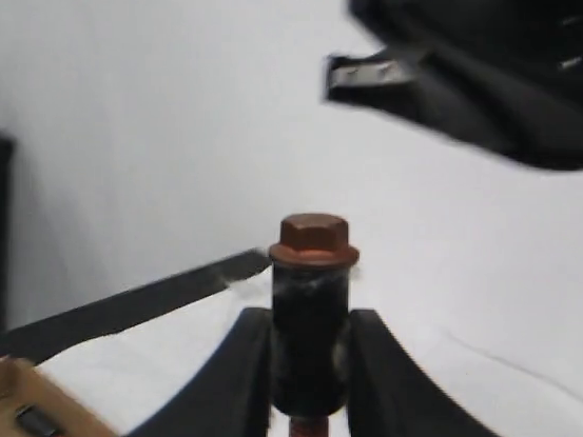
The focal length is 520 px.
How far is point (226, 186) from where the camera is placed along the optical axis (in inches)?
35.97

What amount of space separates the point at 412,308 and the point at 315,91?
0.35m

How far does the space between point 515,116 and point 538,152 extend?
0.060 feet

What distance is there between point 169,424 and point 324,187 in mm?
735

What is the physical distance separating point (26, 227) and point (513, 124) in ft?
4.63

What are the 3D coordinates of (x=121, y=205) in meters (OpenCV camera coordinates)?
(-0.355, -0.027, 1.098)

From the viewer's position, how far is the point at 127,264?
1132 mm

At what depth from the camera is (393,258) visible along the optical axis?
0.77 m

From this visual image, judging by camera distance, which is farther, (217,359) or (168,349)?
(168,349)

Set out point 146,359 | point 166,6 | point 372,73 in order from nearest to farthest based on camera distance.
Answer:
point 372,73, point 146,359, point 166,6

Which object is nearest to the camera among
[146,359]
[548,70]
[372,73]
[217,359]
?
[217,359]

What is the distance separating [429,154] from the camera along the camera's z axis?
27.19 inches

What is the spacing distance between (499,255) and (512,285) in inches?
1.72

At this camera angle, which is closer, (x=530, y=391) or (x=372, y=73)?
(x=372, y=73)

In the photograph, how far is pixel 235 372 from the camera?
0.289 ft

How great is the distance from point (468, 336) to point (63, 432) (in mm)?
521

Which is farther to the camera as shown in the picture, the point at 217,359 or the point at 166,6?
the point at 166,6

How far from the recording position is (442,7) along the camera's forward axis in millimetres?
105

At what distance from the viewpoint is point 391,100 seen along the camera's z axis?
0.19m

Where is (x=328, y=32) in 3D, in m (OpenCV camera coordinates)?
(0.051, -0.261, 0.719)

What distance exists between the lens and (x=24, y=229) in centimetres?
135.7

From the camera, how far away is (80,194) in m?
1.18

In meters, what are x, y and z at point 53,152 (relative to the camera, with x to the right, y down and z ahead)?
(-0.543, -0.152, 1.199)
